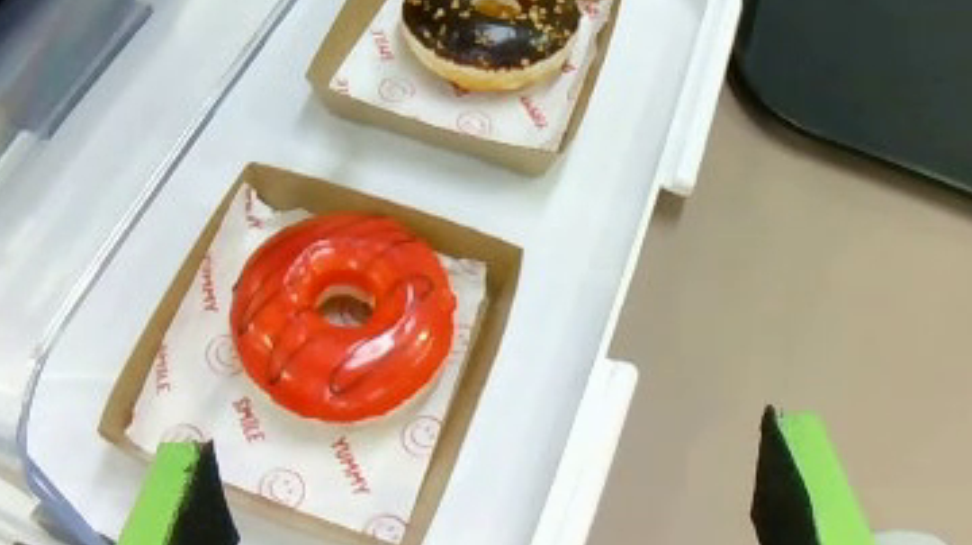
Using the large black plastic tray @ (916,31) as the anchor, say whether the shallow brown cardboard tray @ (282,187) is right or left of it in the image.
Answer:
left
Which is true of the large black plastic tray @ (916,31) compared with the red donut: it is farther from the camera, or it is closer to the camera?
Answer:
farther
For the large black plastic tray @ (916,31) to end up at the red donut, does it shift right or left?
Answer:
left
